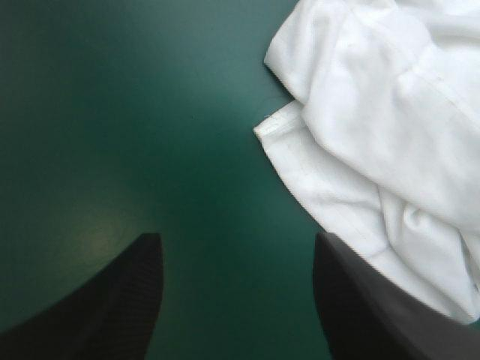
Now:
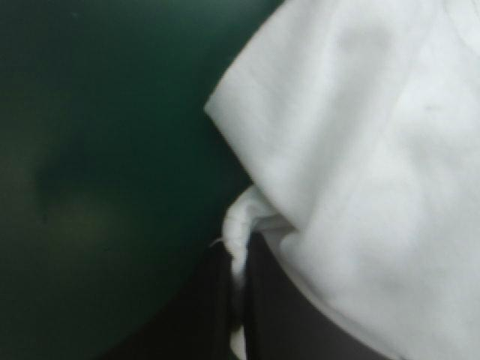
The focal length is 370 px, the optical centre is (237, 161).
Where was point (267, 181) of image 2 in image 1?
[292, 84]
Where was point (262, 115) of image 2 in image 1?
[289, 56]
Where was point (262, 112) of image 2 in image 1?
[289, 55]
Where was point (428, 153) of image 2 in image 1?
[360, 69]
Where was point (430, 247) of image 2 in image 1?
[367, 112]
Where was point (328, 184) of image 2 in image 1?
[317, 82]
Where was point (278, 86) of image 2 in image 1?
[294, 44]
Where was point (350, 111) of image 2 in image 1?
[324, 52]
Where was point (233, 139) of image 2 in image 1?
[277, 68]
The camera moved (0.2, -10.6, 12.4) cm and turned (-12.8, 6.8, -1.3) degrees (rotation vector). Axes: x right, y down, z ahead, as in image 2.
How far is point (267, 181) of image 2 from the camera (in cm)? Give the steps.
Same point in image 1: (292, 84)
Lens distortion: small
Without the rotation = (292, 84) rotated by (12.8, -6.8, 1.3) degrees = (253, -6)
Shift in y = -6 - 181 = -187 px
Pixels from centre = -6 - 161 = -167 px
Depth = (focal length · move down - pixels from centre · move ahead) / shift = (370 · (-10.6) - (-167) · 12.4) / (-187) = (-3922 - (-2070.8)) / (-187) = -1851.2 / (-187) = 9.9 cm
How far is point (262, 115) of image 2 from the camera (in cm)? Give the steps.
Same point in image 1: (289, 56)
Lens distortion: small
Without the rotation = (289, 56) rotated by (12.8, -6.8, 1.3) degrees = (251, -39)
Shift in y = -39 - 115 = -154 px
Pixels from centre = -39 - 161 = -200 px
Depth = (focal length · move down - pixels from centre · move ahead) / shift = (370 · (-10.6) - (-200) · 12.4) / (-154) = (-3922 - (-2480)) / (-154) = -1442 / (-154) = 9.4 cm
